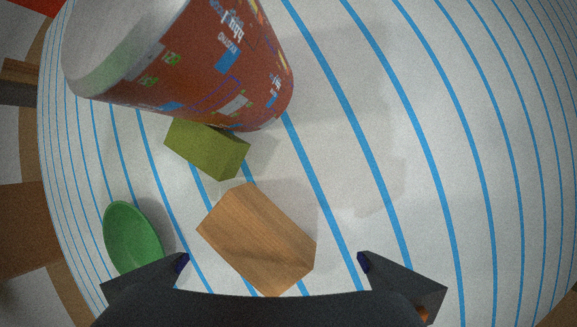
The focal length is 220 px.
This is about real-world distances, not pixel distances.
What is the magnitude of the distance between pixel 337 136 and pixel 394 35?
0.091 metres

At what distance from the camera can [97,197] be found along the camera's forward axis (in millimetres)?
191

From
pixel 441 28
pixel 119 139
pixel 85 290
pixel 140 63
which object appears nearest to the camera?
pixel 140 63

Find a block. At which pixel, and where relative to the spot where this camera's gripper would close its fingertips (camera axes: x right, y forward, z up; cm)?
[258, 240], offset (-0.6, -0.3, 1.3)

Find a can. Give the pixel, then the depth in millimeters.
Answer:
[179,60], 45 millimeters

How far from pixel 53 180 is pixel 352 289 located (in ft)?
1.480

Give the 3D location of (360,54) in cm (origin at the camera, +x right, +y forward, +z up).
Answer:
(5.1, 13.9, 7.7)

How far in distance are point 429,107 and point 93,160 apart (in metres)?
0.335

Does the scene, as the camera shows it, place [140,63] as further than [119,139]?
No

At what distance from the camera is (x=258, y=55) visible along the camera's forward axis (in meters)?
0.074

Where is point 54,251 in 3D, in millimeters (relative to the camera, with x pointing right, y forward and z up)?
(-1574, 799, -592)

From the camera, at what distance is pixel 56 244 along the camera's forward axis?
2.763ft

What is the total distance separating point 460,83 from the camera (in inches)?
4.94

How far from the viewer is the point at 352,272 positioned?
146mm

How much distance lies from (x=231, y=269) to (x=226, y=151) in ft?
0.323

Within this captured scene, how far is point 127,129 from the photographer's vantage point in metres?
0.176

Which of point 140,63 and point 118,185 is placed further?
point 118,185

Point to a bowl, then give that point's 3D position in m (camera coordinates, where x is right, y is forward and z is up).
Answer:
(130,237), at (-0.161, 0.177, -0.075)

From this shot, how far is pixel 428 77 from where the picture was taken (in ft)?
0.428

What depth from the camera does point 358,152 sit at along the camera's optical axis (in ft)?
0.466
